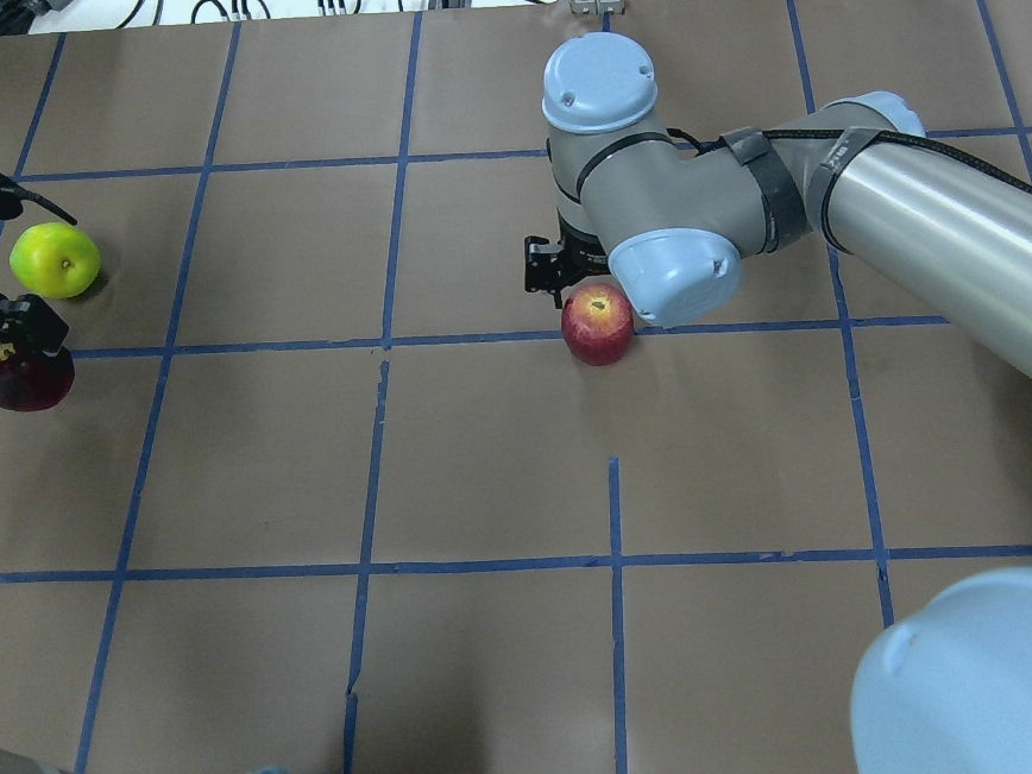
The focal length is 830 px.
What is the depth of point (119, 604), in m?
0.797
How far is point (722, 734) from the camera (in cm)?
71.7
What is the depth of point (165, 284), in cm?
94.2
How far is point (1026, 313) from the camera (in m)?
0.369
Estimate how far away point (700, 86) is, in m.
1.013
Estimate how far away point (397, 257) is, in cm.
94.0
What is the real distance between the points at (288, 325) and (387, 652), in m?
0.366
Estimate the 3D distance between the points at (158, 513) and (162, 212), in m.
0.370
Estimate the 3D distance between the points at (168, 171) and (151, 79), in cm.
16.3
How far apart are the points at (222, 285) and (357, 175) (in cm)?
20.0
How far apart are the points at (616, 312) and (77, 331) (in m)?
0.602
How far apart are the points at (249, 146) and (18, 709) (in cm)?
63.6
